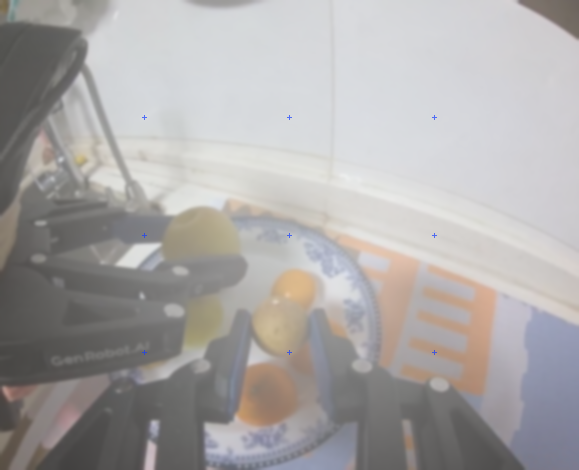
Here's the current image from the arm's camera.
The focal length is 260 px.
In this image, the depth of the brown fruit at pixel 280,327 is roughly 0.103 m.
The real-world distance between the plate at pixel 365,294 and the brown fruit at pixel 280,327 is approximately 0.108 m.
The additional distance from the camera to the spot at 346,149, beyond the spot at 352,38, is 0.074 m.
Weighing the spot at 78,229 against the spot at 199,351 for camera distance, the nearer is the spot at 78,229.
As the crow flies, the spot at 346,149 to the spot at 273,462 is 0.249 m.
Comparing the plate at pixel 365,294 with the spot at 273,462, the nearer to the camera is the spot at 273,462.
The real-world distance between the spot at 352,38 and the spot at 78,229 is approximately 0.224 m.
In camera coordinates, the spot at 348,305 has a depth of 0.188 m.
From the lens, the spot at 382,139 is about 0.206 m away.
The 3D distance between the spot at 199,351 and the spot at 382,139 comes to 0.225 m.
